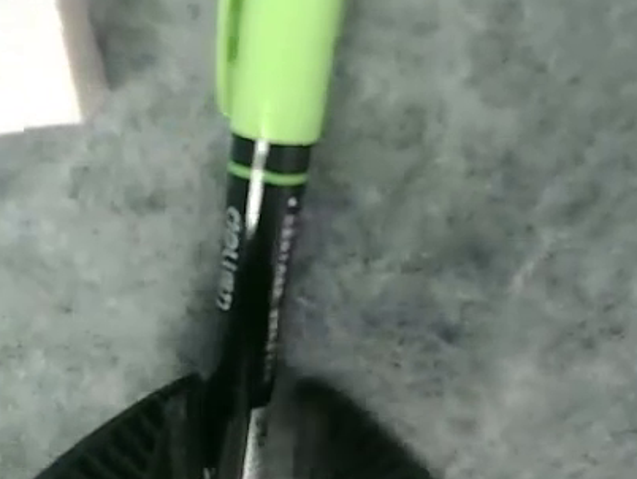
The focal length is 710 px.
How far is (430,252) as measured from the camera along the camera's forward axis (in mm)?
109

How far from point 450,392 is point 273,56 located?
0.208ft

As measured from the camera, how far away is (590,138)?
104 millimetres

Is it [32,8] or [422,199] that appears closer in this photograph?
[32,8]

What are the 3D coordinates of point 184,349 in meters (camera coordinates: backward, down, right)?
(-0.114, 0.018, -0.022)

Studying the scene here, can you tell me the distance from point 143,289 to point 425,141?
0.048m

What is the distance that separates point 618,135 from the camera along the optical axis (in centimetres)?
10.4

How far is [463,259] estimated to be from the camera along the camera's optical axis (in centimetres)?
11.0

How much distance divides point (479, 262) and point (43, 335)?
0.228 ft

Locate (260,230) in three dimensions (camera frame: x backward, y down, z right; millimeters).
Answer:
(-93, -1, -8)

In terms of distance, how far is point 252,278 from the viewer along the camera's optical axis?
96 mm

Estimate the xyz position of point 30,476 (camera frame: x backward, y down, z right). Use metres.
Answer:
(-0.122, 0.042, -0.051)

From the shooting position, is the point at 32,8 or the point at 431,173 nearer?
the point at 32,8

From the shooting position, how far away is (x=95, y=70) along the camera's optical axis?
0.095 m

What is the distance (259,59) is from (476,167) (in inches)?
1.44

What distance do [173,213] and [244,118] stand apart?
2.4cm

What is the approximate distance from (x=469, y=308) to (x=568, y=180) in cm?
2.4

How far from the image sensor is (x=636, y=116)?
10.3 centimetres

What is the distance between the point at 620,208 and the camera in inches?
4.24

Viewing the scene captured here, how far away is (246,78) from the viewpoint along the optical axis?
3.44 inches

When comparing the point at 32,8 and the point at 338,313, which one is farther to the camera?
the point at 338,313
